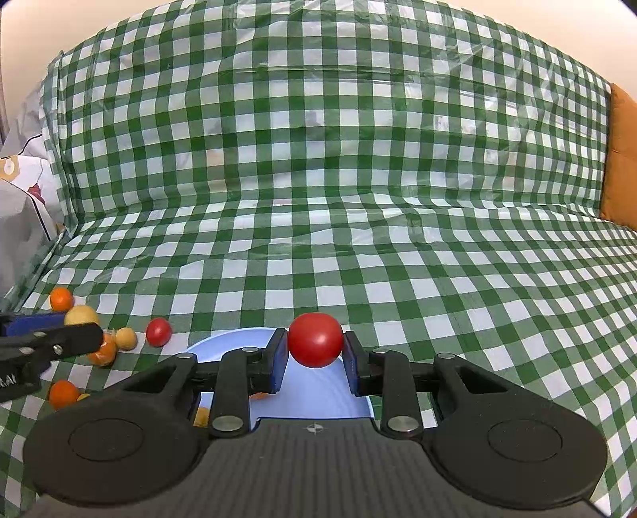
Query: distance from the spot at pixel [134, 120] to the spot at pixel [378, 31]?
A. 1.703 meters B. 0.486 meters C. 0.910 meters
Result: B. 0.486 meters
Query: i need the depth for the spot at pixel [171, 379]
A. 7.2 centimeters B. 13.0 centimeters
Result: A. 7.2 centimeters
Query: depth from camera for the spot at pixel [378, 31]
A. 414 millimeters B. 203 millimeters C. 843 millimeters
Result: A. 414 millimeters
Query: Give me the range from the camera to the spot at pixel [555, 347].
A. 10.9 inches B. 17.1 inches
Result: A. 10.9 inches
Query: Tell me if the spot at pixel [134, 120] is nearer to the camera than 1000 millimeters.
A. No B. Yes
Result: B. Yes
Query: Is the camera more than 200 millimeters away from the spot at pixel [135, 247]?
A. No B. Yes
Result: B. Yes
